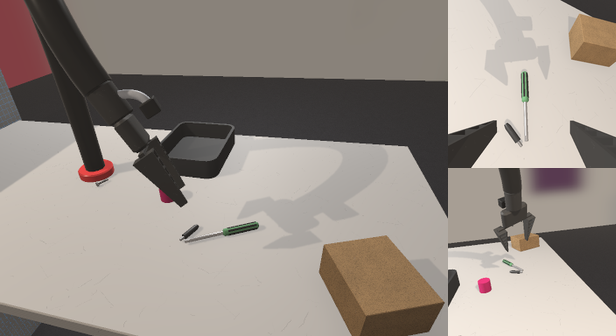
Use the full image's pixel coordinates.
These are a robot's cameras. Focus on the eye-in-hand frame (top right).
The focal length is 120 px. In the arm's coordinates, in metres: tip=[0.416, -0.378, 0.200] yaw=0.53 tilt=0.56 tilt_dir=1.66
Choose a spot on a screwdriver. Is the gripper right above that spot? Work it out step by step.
Screwdriver: pixel (525, 101)
Spot straight below the gripper: (521, 136)
Gap right in the picture ≈ 0.002 m
Gap up in the picture ≈ 0.067 m
Picture right, in the arm's axes = (cos(yaw), sin(yaw)) = (cos(0.53), sin(0.53)) = (0.863, 0.506)
Picture up, in the arm's axes = (-sin(yaw), cos(yaw)) = (-0.506, 0.863)
Move = gap right × picture right + gap up × picture up = 0.002 × (0.863, 0.506) + 0.067 × (-0.506, 0.863) = (-0.032, 0.059) m
Goal = tip + move = (0.416, -0.378) + (-0.032, 0.059) = (0.384, -0.319) m
Length of the move = √((-0.032)² + 0.059²) = 0.067 m
Lined up (within 0.02 m)? 0.067 ≥ 0.02, so no
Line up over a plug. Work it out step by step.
Plug: pixel (513, 134)
Spot straight below the gripper: (521, 136)
Gap right in the picture ≈ -0.016 m
Gap up in the picture ≈ 0.002 m
Picture right, in the arm's axes = (cos(yaw), sin(yaw)) = (cos(0.53), sin(0.53)) = (0.863, 0.506)
Picture up, in the arm's axes = (-sin(yaw), cos(yaw)) = (-0.506, 0.863)
Move = gap right × picture right + gap up × picture up = -0.016 × (0.863, 0.506) + 0.002 × (-0.506, 0.863) = (-0.015, -0.006) m
Goal = tip + move = (0.416, -0.378) + (-0.015, -0.006) = (0.401, -0.384) m
Length of the move = √((-0.015)² + (-0.006)²) = 0.016 m
Lined up before the move (within 0.02 m)? 0.016 < 0.02, so yes
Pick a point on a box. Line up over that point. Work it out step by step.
Box: pixel (596, 41)
Spot straight below the gripper: (521, 136)
Gap right in the picture ≈ 0.160 m
Gap up in the picture ≈ 0.218 m
Picture right, in the arm's axes = (cos(yaw), sin(yaw)) = (cos(0.53), sin(0.53)) = (0.863, 0.506)
Picture up, in the arm's axes = (-sin(yaw), cos(yaw)) = (-0.506, 0.863)
Move = gap right × picture right + gap up × picture up = 0.160 × (0.863, 0.506) + 0.218 × (-0.506, 0.863) = (0.028, 0.269) m
Goal = tip + move = (0.416, -0.378) + (0.028, 0.269) = (0.444, -0.109) m
Length of the move = √(0.028² + 0.269²) = 0.270 m
Lined up before the move (within 0.02 m)? 0.270 ≥ 0.02, so no
